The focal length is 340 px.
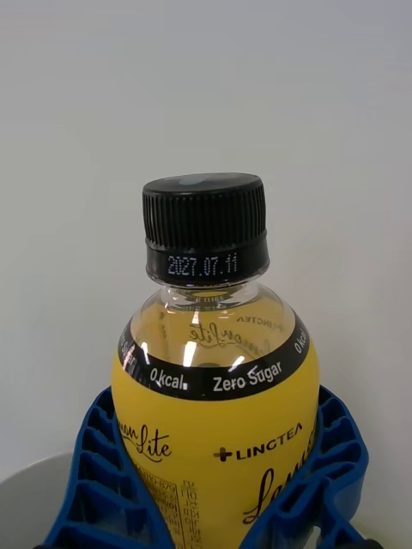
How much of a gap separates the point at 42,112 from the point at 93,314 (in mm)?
170

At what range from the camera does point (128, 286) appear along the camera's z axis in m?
0.28

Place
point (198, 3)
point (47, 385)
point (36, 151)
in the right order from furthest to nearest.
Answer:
point (47, 385) > point (36, 151) > point (198, 3)

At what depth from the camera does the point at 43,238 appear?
297mm

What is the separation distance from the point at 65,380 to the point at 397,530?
0.31 metres

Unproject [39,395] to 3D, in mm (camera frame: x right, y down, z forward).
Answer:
(-184, 135, 372)

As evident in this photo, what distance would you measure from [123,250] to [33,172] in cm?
10.1

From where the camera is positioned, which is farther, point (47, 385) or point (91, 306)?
point (47, 385)

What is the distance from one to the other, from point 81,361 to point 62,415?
88 millimetres

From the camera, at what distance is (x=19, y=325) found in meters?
0.35

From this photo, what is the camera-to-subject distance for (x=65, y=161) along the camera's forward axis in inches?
10.46

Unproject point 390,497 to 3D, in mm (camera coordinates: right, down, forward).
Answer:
(134, 162, 242)

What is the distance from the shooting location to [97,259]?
28.4 cm

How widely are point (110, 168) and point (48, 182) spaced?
6.1 centimetres

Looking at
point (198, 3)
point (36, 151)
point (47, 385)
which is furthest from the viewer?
point (47, 385)

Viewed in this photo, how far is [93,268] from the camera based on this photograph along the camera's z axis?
287 millimetres

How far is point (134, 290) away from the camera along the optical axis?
284 mm

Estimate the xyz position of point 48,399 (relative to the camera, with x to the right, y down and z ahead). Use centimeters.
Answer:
(-17.2, 13.7, 36.7)

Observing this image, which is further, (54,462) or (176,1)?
(54,462)

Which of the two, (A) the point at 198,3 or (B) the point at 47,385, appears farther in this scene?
(B) the point at 47,385

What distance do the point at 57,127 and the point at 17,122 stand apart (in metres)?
0.04

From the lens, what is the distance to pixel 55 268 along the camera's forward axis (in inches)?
11.87

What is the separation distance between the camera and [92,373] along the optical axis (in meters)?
0.33
